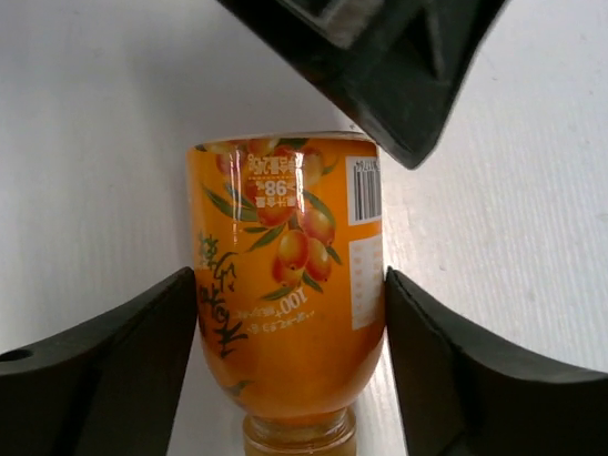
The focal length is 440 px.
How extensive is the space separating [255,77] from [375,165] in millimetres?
91

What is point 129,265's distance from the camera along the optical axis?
0.18 metres

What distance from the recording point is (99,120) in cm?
18.3

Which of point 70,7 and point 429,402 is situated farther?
point 70,7

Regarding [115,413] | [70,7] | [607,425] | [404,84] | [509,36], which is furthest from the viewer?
[509,36]

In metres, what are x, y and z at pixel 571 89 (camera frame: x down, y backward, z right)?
(-0.068, -0.209, 0.131)

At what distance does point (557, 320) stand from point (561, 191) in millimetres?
60

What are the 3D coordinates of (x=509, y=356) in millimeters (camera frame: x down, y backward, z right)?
(23, -76, 37)

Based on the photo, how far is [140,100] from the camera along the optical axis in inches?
7.32

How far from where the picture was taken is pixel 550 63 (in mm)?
210

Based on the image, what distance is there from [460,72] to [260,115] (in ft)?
0.31

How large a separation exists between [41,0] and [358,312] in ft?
0.62

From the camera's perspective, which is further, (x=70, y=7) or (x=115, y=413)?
(x=70, y=7)

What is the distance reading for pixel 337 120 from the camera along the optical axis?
0.637 ft

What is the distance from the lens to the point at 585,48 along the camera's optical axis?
0.21 m

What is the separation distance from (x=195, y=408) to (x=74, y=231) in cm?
8.7

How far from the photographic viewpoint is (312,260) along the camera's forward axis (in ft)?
0.37

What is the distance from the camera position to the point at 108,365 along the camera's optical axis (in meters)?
0.08

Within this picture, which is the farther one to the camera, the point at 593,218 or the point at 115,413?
the point at 593,218

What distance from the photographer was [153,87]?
187 mm

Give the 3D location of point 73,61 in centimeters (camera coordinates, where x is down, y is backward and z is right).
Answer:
(-7.1, -18.5, -9.8)

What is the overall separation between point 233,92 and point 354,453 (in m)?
0.15

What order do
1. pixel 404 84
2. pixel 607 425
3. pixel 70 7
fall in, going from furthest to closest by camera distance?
1. pixel 70 7
2. pixel 404 84
3. pixel 607 425
